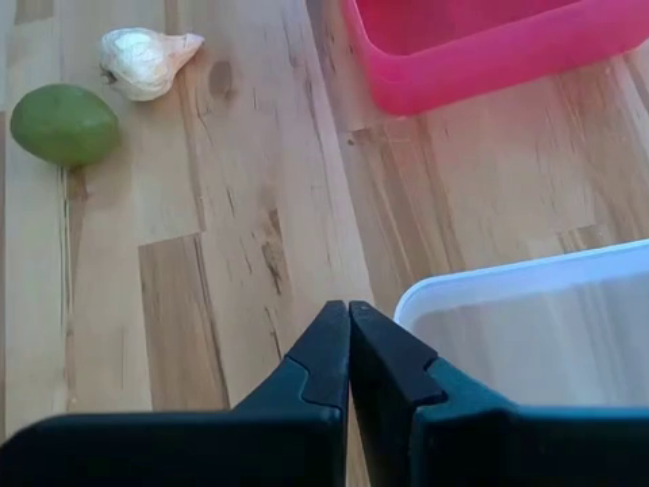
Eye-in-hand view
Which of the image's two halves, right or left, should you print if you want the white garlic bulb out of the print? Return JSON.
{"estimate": "right"}
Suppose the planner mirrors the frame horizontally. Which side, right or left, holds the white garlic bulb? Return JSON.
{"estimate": "right"}
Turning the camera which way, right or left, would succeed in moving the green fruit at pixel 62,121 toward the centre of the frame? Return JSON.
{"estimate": "left"}
